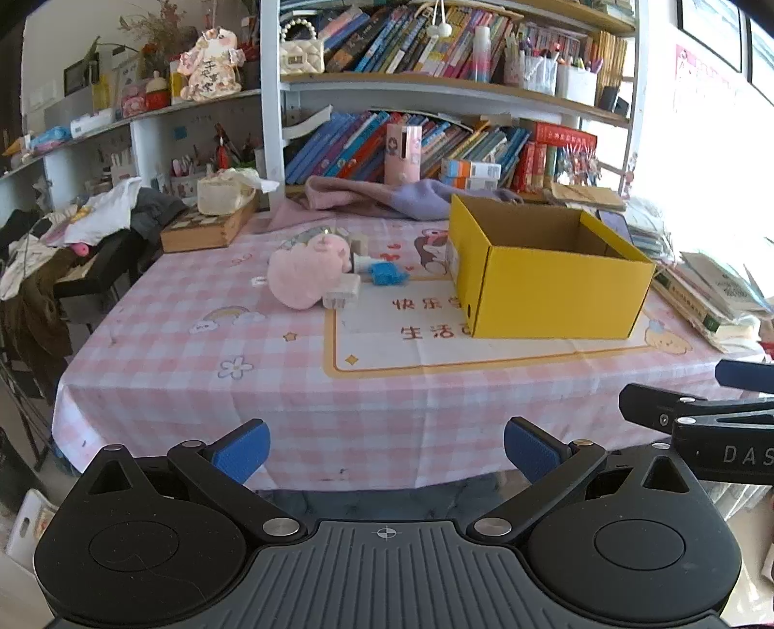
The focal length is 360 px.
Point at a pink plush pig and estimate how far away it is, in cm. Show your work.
Pixel: (305, 271)
Opposite edges: (269, 287), (349, 257)
Apparent size = sqrt((349 - 269)**2 + (287 - 257)**2) = 85 px
True size ~ 10.7 cm
Distance from the camera = focal length * true size / apparent size = 360 * 10.7 / 85 = 45.3 cm
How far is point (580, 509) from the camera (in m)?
0.060
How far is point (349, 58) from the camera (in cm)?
67.5
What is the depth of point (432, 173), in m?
0.859
